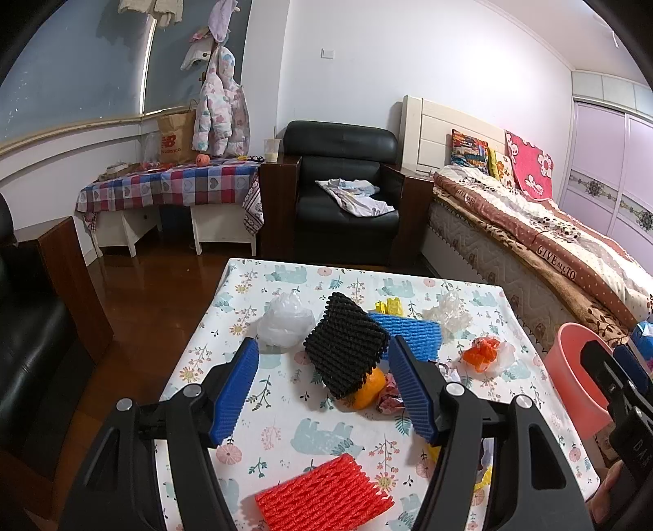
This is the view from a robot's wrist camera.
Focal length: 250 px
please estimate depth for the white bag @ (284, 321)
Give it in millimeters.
270 millimeters

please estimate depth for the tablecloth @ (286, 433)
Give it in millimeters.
199 millimeters

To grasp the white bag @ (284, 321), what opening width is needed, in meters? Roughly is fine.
0.06 meters

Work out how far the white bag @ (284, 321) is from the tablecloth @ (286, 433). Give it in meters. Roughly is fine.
0.12 meters

